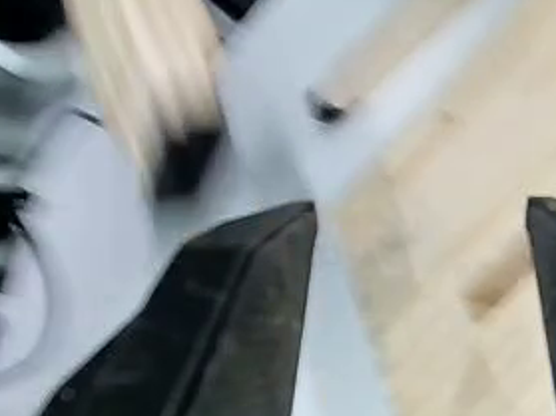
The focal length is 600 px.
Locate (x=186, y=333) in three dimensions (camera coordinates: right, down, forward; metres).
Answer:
(-0.009, 0.013, 0.064)

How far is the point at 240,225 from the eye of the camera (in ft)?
0.27

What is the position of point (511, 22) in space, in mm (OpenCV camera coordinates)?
(100, -81, 247)

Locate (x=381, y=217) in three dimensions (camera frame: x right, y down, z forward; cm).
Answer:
(4.3, 0.4, 25.0)

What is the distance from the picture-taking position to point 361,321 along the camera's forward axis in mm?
250

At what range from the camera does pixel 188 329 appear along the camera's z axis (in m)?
0.06

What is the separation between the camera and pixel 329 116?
37.5 centimetres

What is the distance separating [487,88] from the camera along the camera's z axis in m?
0.24

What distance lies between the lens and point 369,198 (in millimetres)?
268

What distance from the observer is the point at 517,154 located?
19.9cm

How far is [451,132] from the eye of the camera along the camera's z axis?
24.4cm

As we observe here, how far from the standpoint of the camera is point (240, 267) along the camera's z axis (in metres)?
0.07
